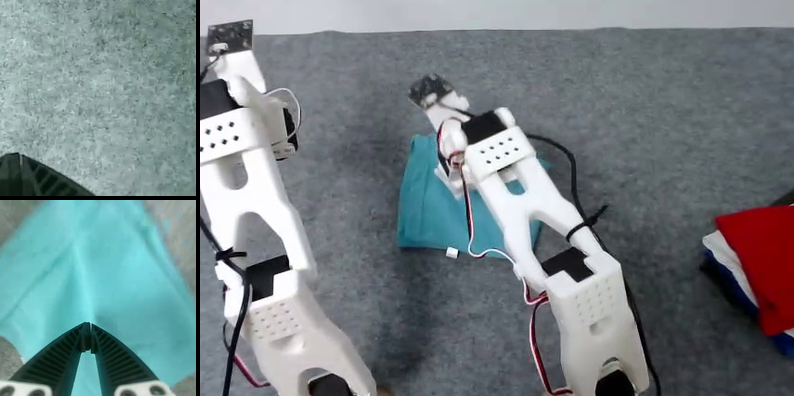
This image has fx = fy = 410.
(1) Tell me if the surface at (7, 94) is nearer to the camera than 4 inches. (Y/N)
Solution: N.
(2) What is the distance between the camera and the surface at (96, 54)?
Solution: About 9.0 inches.
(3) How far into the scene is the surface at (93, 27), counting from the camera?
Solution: About 9.0 inches.
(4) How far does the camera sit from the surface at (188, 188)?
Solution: About 9.6 inches.
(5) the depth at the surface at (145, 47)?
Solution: About 9.1 inches.
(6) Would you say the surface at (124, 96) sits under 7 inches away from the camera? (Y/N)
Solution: N.
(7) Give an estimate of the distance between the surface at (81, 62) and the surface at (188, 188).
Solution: About 3.7 inches.
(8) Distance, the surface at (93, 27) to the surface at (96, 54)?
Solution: About 0.6 inches.
